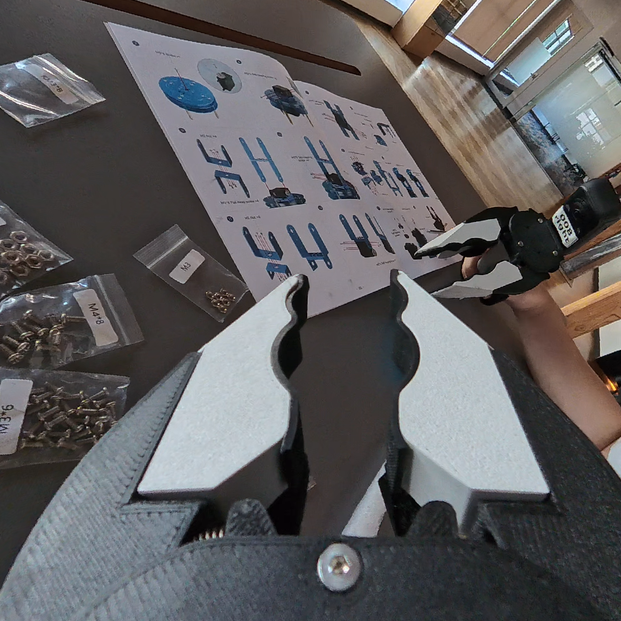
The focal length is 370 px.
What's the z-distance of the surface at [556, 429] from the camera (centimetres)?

Around 6.9 centimetres.

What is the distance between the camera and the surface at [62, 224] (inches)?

Around 8.6 inches.

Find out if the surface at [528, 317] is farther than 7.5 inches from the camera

Yes.

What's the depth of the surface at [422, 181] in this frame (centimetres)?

Around 56.2 centimetres.

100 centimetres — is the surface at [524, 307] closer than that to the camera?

Yes.

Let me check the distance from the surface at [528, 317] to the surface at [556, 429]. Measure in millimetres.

Around 458 millimetres.

